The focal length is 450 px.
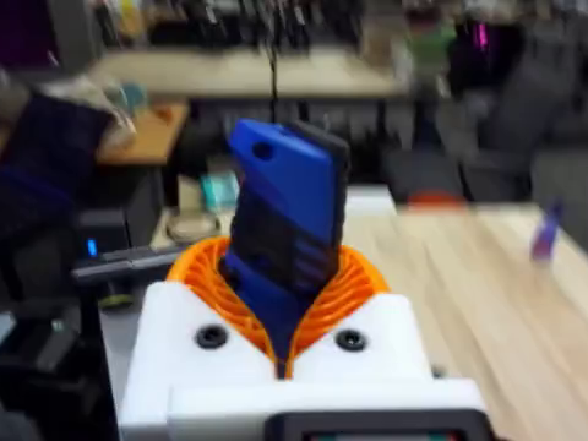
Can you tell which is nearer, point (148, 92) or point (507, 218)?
point (507, 218)

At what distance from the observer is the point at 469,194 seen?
59.67 inches

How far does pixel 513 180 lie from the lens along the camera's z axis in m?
1.533

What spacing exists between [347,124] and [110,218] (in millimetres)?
1743

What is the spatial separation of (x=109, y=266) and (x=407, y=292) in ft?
1.781

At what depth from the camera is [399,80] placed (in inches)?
83.43

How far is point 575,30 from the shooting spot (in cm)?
310.8

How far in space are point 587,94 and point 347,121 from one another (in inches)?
84.89

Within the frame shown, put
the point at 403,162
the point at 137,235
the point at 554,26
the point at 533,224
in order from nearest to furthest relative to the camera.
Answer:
the point at 533,224 < the point at 137,235 < the point at 403,162 < the point at 554,26

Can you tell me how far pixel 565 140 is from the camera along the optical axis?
309.2 cm

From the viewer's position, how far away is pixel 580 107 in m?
3.527

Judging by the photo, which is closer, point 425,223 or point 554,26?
point 425,223

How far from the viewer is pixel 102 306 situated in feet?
0.862

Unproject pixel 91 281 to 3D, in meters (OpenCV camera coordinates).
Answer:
(-0.116, 0.035, 0.251)

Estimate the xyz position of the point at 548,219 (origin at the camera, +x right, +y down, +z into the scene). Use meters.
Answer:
(0.425, -0.001, 0.775)

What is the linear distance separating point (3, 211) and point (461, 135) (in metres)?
2.642

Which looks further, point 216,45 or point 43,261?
point 216,45

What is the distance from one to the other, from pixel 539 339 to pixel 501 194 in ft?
3.214

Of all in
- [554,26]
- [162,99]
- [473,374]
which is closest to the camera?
[473,374]

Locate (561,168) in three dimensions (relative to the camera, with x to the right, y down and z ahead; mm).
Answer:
(1602, -314, 2772)

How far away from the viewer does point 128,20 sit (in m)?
3.269

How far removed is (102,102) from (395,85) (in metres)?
1.294

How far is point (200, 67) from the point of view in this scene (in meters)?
2.217
